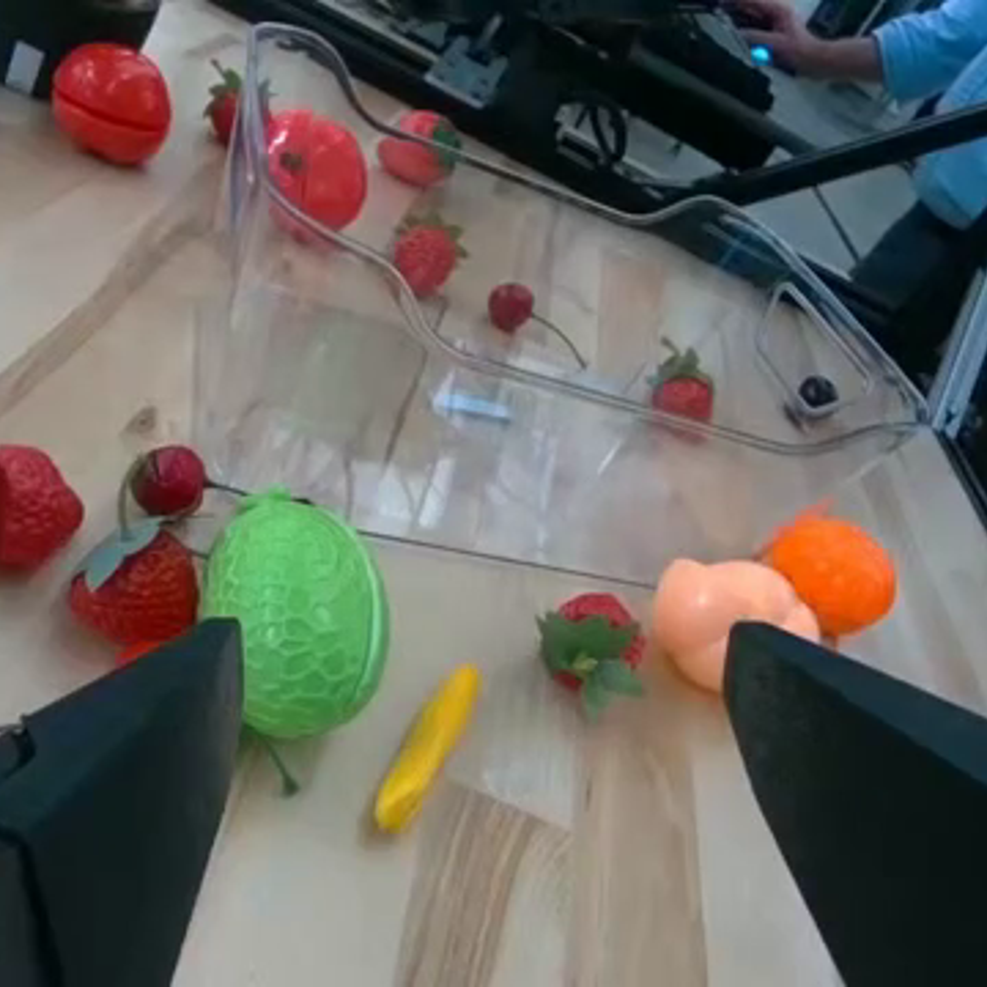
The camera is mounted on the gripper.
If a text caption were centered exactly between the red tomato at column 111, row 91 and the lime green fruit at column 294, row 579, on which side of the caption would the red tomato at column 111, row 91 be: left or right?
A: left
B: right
A
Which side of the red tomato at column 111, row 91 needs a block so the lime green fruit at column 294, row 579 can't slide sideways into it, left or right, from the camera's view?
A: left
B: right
B
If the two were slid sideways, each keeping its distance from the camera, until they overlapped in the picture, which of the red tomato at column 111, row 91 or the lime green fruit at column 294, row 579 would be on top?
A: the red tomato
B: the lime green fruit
B
